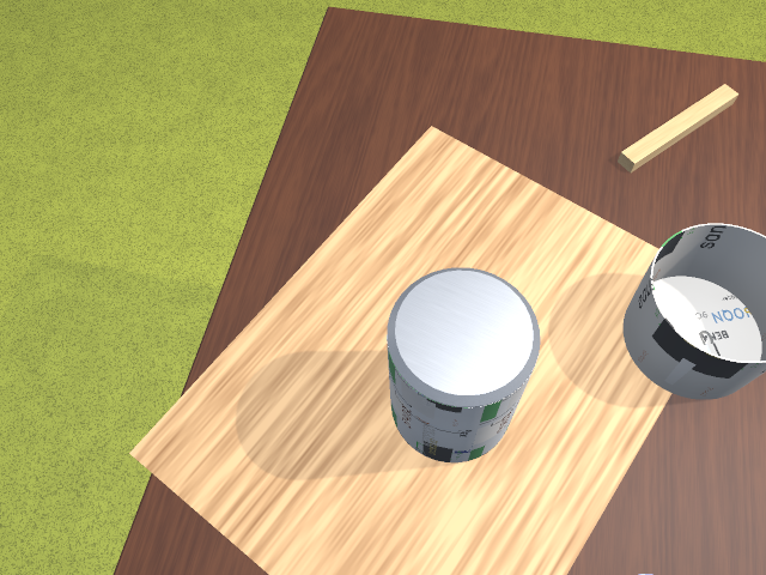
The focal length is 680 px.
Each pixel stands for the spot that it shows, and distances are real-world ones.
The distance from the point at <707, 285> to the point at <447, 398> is 23.7 cm.
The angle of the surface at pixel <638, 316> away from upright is 2°.
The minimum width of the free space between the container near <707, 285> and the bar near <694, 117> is 9.1 cm.
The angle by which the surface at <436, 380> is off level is 1°.
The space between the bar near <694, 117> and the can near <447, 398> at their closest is 19.0 cm.
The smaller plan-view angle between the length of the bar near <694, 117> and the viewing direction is 57°.
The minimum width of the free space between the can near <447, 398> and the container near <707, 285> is 8.1 cm.
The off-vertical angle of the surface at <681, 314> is 90°.
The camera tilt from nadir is 29°.
